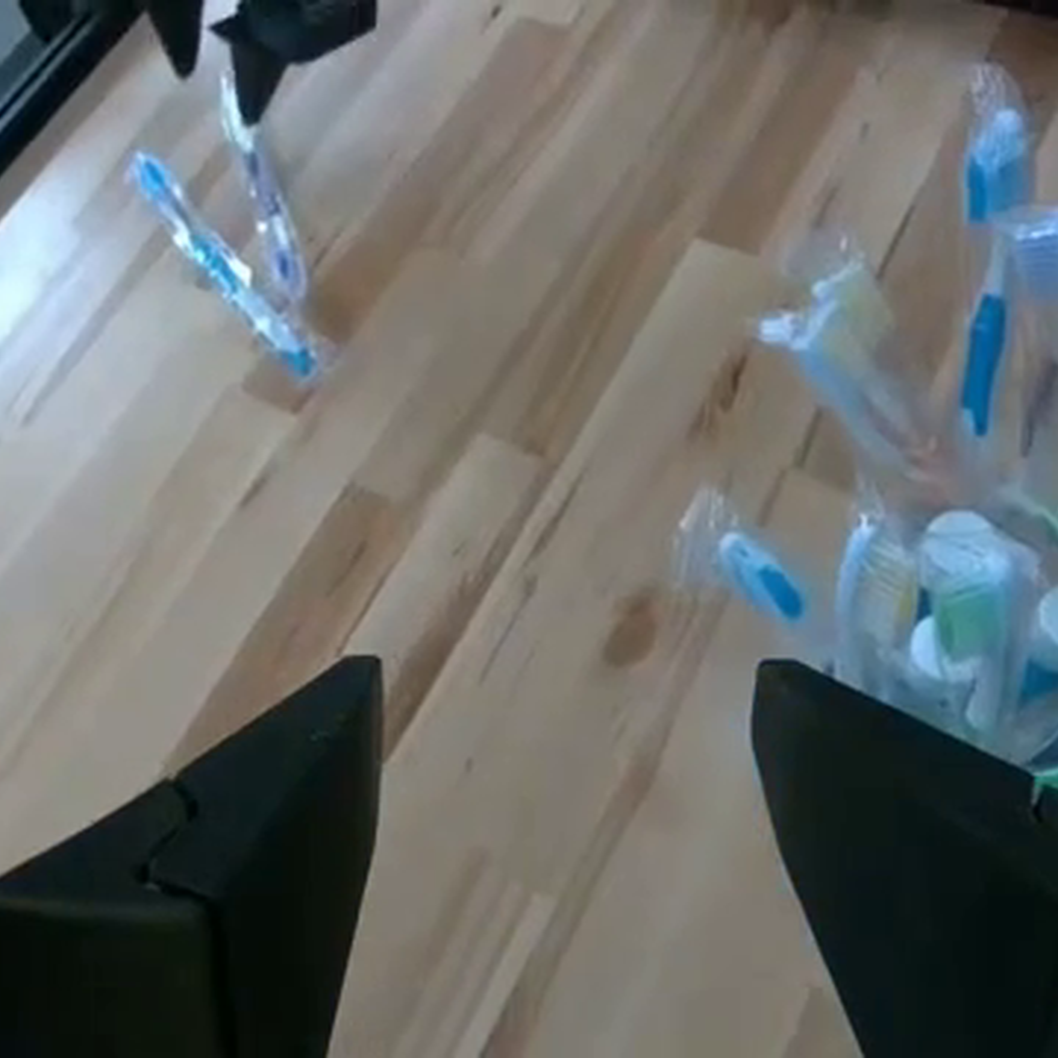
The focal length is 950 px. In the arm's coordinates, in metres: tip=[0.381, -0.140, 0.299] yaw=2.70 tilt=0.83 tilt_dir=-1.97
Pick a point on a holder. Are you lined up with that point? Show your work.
Holder: at (988, 589)
Spot straight below the gripper: (543, 933)
Offset right in the image ≈ 0.099 m
Offset up in the image ≈ 0.053 m
Image right, in the arm's axes = (cos(yaw), sin(yaw)) = (cos(2.70), sin(2.70)) = (-0.904, 0.427)
Image up, in the arm's axes = (-sin(yaw), cos(yaw)) = (-0.427, -0.904)
Move = offset right × image right + offset up × image up = 0.099 × (-0.904, 0.427) + 0.053 × (-0.427, -0.904) = (-0.112, -0.006) m
Goal = tip + move = (0.381, -0.140) + (-0.112, -0.006) = (0.269, -0.146) m
Length of the move = √((-0.112)² + (-0.006)²) = 0.112 m
Lined up (within 0.02 m)? 0.112 ≥ 0.02, so no
